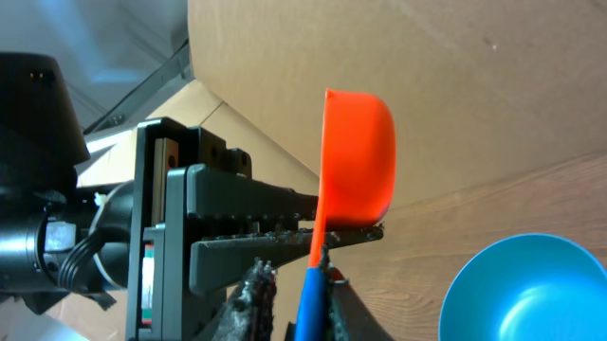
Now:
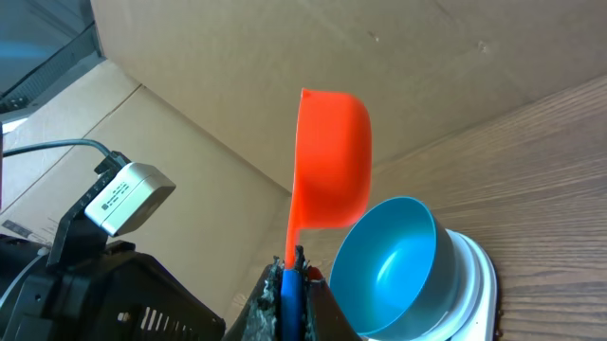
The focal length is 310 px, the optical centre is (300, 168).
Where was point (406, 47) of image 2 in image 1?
[534, 54]
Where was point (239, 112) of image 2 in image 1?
[319, 128]
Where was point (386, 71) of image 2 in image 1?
[502, 83]
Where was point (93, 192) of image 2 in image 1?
moved
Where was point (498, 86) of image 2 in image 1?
out of view
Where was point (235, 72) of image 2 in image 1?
[320, 88]
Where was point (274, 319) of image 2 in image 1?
on the gripper
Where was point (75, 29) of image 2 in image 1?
[165, 55]
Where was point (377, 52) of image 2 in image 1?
[492, 61]
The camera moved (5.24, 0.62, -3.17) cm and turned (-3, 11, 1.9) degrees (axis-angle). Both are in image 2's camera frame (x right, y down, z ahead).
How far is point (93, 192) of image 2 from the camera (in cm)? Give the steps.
In image 1: it moved, so can't triangulate
Depth ≈ 18.0 cm
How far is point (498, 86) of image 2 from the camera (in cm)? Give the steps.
In image 1: out of view, so can't triangulate
Depth ≈ 43.9 cm
